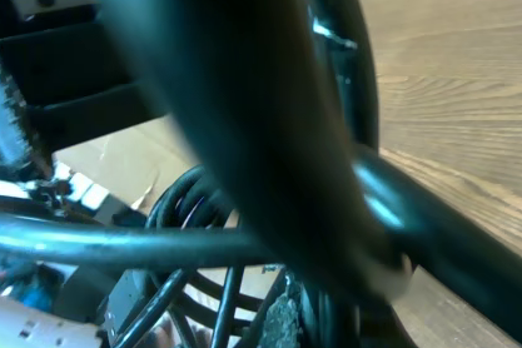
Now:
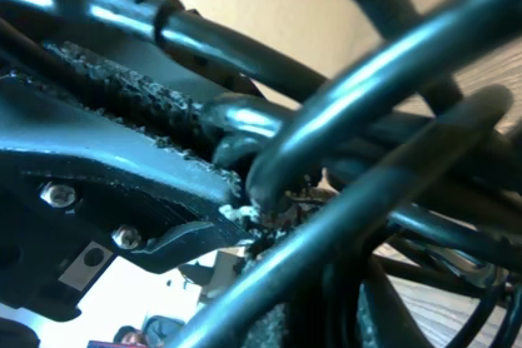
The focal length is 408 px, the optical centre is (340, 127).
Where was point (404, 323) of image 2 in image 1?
on the gripper
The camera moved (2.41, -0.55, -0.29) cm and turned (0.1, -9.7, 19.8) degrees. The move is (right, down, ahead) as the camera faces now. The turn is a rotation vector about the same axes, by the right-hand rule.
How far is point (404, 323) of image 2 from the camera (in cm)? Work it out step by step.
Same point in image 1: it moves with the camera, so can't triangulate
Depth by eye ≈ 6.2 cm
